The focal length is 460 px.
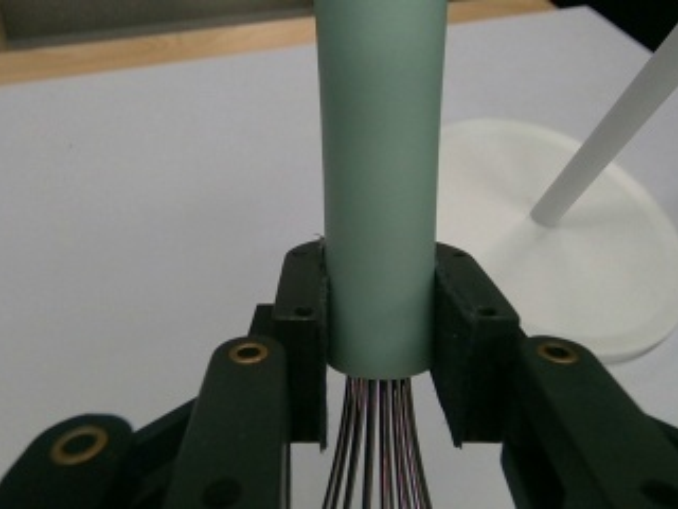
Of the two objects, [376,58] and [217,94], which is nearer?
[376,58]

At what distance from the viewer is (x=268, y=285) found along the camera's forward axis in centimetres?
27.0

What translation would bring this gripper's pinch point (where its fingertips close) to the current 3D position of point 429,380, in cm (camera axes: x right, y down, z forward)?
(4.2, 6.1, 13.8)

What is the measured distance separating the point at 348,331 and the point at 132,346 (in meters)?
0.182

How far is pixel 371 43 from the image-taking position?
0.256 feet

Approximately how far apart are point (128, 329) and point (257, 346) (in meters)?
0.196

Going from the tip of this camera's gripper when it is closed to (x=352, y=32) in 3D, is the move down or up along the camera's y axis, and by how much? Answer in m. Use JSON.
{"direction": "up", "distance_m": 0.045}

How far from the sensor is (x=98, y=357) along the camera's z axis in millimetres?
229

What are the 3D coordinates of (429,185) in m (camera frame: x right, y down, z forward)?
(0.017, -0.013, 0.088)

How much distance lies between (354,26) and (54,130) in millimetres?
312

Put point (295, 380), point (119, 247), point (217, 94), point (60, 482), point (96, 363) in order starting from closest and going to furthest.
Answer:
point (60, 482) < point (295, 380) < point (96, 363) < point (119, 247) < point (217, 94)

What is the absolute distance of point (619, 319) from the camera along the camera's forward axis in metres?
0.291

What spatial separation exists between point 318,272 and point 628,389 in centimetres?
25.9

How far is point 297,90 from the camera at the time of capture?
0.384 meters

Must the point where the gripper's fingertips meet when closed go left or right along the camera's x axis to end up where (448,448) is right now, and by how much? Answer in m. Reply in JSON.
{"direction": "right", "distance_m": 0.048}

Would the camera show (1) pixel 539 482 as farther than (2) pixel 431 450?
No

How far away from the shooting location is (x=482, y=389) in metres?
0.079

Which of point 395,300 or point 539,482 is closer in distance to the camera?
point 539,482

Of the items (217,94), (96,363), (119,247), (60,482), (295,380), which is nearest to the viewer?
(60,482)

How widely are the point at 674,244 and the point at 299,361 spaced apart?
359 mm

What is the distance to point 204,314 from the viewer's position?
25.2 centimetres

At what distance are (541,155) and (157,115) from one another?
299 millimetres

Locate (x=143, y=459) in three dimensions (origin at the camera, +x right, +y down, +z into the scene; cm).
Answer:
(-2.7, 2.8, 6.3)

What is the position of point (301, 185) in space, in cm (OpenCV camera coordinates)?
(-2.6, -4.8, 32.1)

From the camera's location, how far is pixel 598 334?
0.281 m

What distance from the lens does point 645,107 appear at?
0.815 feet

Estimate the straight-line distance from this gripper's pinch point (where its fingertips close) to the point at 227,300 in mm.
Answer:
163
